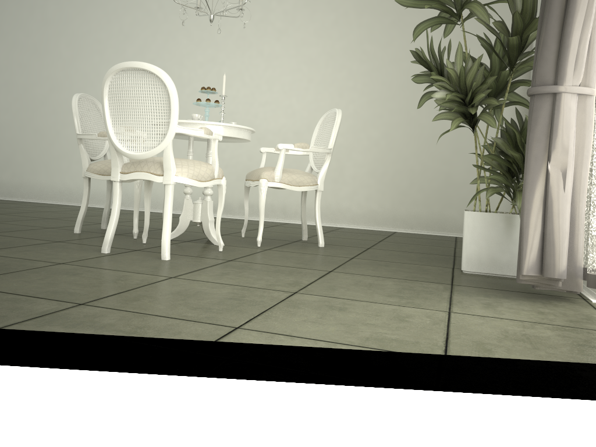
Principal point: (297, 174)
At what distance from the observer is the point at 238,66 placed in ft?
20.3

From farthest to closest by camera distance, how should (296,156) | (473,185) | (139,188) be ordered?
(296,156)
(473,185)
(139,188)

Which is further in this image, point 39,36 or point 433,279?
point 39,36

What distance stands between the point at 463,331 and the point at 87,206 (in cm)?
300

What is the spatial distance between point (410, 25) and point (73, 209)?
14.6 ft

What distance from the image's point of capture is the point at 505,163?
2.85 m

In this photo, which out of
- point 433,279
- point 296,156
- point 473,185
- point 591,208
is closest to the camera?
point 591,208

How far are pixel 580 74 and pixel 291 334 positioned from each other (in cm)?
165

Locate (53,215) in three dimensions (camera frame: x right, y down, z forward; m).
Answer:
(-2.47, 0.41, 5.20)

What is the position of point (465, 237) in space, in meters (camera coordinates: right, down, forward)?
(0.96, 0.36, 2.95)

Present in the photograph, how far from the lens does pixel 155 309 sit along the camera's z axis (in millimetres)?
1742

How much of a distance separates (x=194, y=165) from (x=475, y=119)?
1632mm

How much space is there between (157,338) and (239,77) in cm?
476

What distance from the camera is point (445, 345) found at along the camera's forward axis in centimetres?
153

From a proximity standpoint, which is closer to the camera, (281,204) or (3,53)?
(281,204)

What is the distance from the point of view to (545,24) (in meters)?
2.13

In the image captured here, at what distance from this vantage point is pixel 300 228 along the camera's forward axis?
5.27m

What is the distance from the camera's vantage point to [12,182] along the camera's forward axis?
717 centimetres

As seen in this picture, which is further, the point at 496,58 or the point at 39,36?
the point at 39,36

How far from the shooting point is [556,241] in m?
2.18

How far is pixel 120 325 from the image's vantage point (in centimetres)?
154

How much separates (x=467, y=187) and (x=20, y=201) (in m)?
5.85

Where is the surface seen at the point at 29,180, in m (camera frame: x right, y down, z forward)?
(-3.70, 0.07, 7.09)
